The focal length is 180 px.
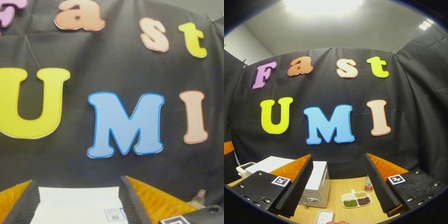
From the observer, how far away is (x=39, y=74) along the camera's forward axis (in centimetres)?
65.8

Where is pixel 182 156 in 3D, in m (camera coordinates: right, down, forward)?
(0.364, 0.256, 0.817)

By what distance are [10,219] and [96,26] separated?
0.880 metres

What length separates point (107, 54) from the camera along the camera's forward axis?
761 millimetres

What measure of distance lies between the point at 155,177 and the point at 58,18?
3.214ft

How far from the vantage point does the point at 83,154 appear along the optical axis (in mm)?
693

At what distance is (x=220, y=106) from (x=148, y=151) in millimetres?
570

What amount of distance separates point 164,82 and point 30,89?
24.74 inches

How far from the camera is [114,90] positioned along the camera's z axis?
0.753 m

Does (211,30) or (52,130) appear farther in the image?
(211,30)

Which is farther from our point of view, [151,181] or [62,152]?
[151,181]

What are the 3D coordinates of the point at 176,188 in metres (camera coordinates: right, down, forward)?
(0.358, 0.450, 0.797)

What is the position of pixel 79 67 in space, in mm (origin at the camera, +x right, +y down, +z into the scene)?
(-136, -219, 718)

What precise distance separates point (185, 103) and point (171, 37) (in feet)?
1.422

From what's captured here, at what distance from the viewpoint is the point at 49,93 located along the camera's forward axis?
662 mm

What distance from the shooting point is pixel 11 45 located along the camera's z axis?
0.631 meters

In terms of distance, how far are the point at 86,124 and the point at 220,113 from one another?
2.615 feet

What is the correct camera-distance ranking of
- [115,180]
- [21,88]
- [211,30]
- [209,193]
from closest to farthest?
[21,88]
[115,180]
[209,193]
[211,30]

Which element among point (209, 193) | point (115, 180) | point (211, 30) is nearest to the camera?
point (115, 180)

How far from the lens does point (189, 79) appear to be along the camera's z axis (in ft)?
2.926

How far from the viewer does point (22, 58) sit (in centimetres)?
64.5

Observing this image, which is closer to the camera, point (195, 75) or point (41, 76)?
point (41, 76)

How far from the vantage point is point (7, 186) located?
56.1 cm
